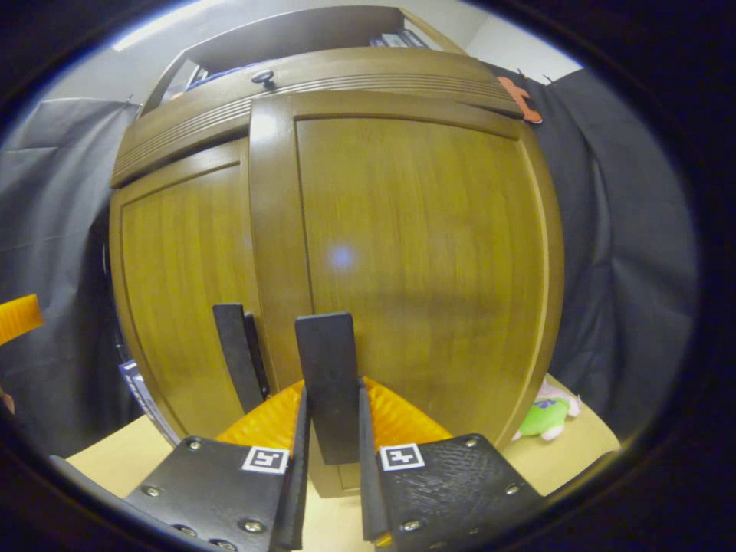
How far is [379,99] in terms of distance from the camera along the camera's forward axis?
0.138 metres

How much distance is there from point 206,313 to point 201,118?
27.3 centimetres

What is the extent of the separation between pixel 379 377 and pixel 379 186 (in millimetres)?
146

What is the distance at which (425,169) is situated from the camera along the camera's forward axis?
15.1 cm

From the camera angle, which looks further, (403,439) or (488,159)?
(488,159)

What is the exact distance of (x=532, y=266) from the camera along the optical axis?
7.05 inches

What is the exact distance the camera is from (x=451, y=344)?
169 mm

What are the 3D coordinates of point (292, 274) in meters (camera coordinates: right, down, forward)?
(-0.045, -0.001, 0.141)

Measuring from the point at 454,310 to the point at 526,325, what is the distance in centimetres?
8.9

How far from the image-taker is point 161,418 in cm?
25.3

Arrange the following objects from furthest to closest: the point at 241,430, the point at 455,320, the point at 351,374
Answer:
the point at 455,320
the point at 351,374
the point at 241,430

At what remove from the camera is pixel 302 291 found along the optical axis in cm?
14.3

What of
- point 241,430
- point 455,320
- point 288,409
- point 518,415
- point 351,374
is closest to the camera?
point 241,430

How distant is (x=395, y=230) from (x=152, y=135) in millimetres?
370

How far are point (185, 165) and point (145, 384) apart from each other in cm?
37.4

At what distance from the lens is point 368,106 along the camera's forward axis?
5.42 inches

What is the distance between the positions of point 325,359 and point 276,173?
12.7 centimetres

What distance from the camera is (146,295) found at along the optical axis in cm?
21.3

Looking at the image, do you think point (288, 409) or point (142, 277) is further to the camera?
point (142, 277)

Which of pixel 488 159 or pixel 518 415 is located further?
pixel 518 415

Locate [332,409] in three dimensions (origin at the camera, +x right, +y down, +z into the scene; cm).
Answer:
(-1.7, 8.1, 11.3)

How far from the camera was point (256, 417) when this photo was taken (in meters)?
0.083

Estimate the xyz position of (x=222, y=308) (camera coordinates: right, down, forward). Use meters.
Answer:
(-0.126, 0.032, 0.186)
